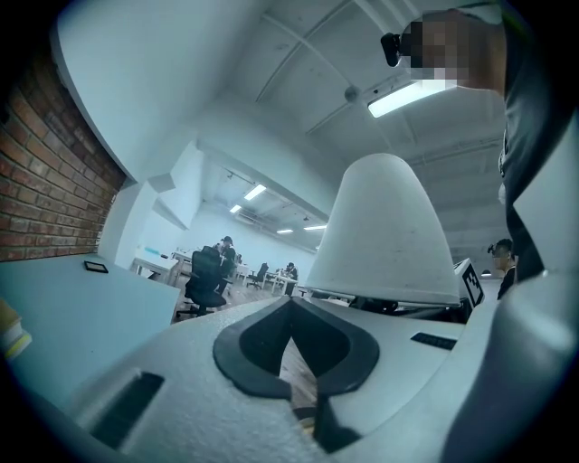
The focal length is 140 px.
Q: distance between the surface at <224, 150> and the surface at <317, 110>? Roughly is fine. ~5 ft.
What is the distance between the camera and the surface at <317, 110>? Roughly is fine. ~5 ft.
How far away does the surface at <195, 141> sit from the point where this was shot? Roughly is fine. ~4 ft.
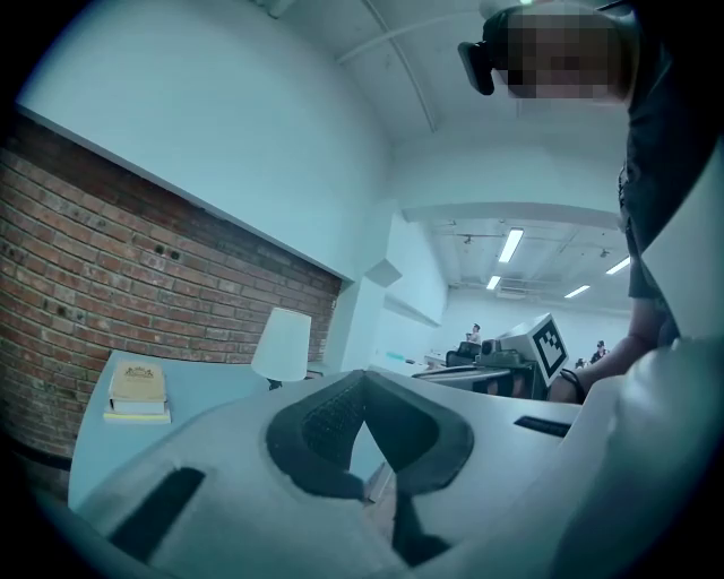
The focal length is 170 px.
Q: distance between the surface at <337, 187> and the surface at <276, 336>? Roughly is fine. ~3 ft.
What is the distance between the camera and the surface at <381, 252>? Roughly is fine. ~4 ft.
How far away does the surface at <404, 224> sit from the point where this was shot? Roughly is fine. ~5 ft.
